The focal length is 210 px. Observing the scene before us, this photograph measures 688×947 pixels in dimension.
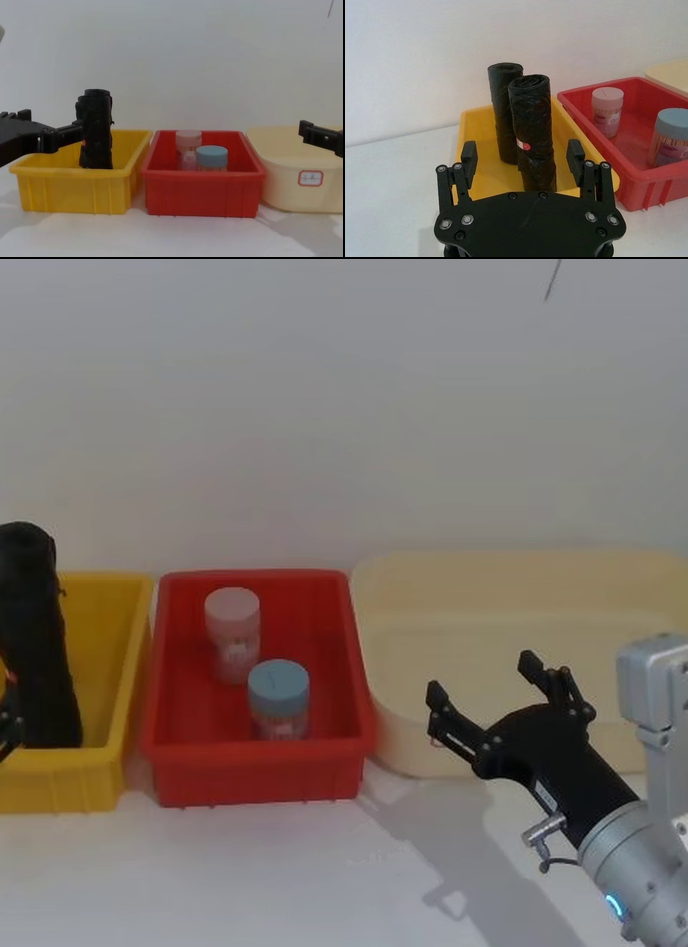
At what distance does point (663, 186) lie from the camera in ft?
0.817

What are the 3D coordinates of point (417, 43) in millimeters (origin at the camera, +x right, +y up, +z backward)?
(-180, 157, -384)

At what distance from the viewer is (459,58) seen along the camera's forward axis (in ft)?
1.362

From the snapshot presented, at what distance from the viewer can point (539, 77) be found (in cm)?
24.3

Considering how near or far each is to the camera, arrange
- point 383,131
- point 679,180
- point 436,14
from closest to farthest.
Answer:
point 679,180 < point 436,14 < point 383,131

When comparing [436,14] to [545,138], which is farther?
[436,14]

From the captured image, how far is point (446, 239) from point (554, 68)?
0.440 meters

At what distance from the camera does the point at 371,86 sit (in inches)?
15.53

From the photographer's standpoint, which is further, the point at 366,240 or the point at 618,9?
the point at 618,9

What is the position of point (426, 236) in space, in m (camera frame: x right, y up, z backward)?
(-0.121, -0.145, -0.282)

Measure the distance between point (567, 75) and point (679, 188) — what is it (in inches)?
12.54

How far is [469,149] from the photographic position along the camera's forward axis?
0.166 meters

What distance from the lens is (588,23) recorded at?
45.4cm

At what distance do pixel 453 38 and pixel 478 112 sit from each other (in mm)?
148

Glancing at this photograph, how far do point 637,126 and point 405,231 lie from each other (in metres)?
0.458

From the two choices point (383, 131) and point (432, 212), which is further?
point (383, 131)

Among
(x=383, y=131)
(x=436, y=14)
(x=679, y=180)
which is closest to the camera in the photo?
(x=679, y=180)

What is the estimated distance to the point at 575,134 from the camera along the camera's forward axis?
0.314m

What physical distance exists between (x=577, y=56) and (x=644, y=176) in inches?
13.07

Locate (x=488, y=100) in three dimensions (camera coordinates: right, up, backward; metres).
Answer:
(-0.061, 0.063, -0.468)

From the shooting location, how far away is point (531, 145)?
25.2cm

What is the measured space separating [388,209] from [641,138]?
18.05 inches

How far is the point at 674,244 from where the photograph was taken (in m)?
0.227
